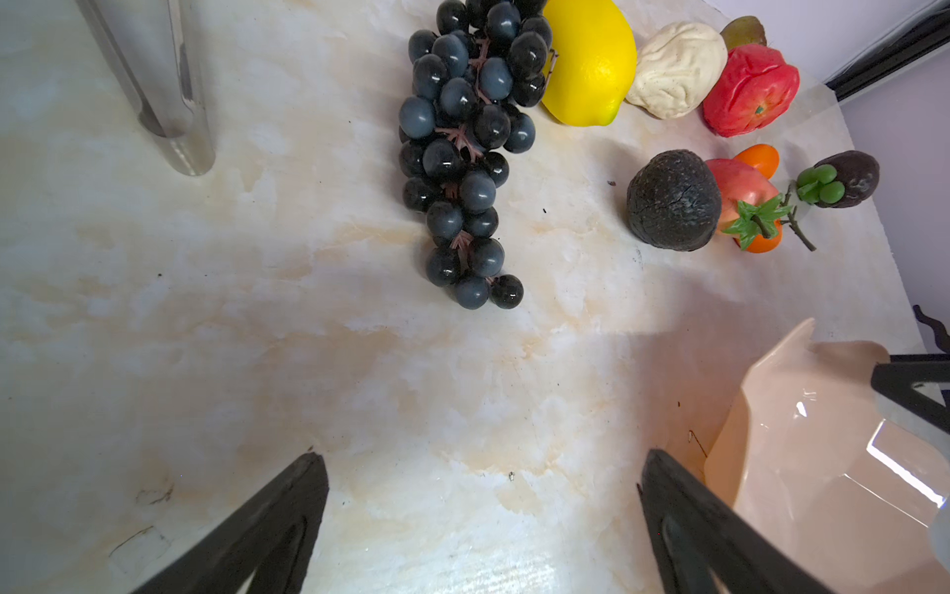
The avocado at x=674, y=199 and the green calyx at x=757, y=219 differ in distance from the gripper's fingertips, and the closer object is the avocado.
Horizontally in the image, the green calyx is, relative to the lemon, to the right.
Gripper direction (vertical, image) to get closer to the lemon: up.
